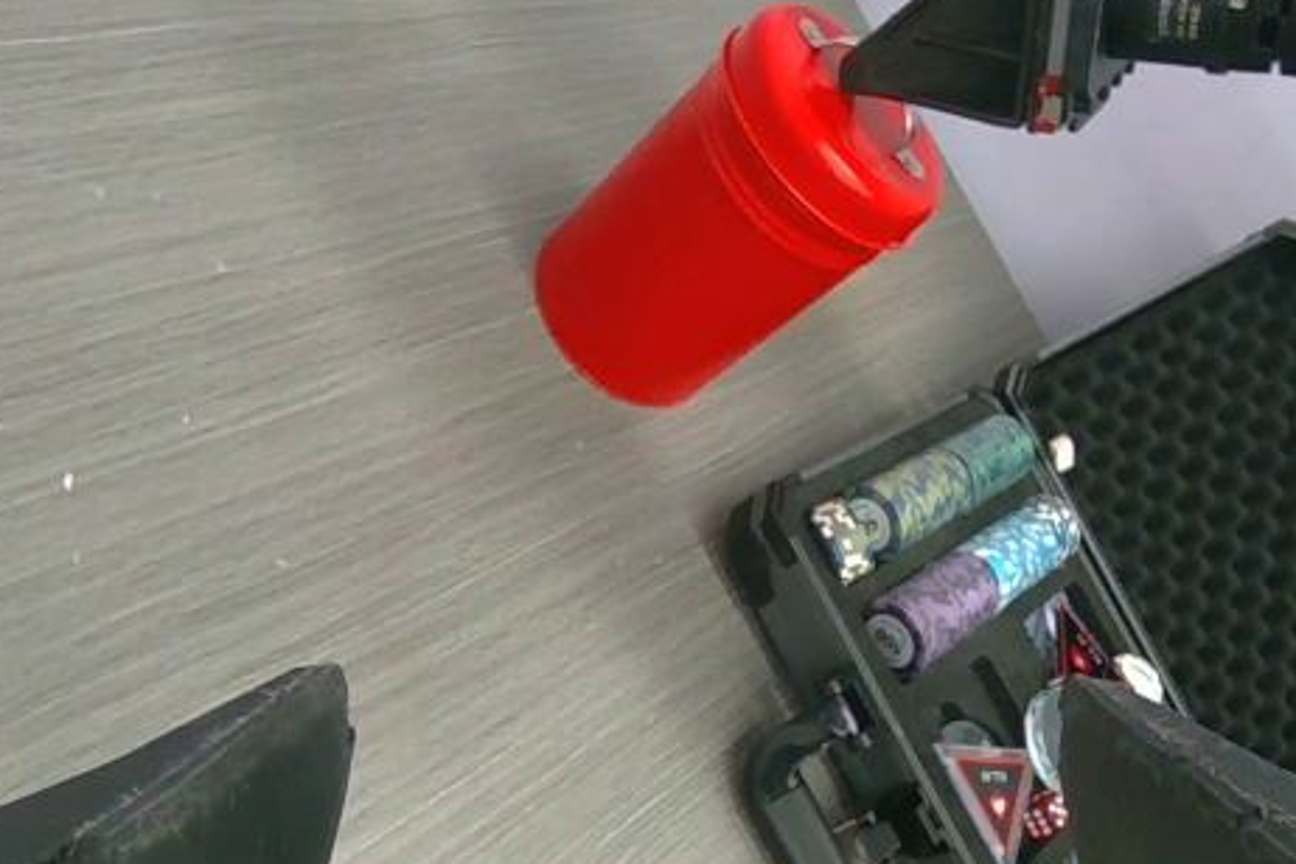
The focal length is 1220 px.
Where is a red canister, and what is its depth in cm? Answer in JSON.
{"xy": [775, 183], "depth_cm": 46.7}
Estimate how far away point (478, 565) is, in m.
0.500
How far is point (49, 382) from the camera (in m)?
0.419
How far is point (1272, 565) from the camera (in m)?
0.702
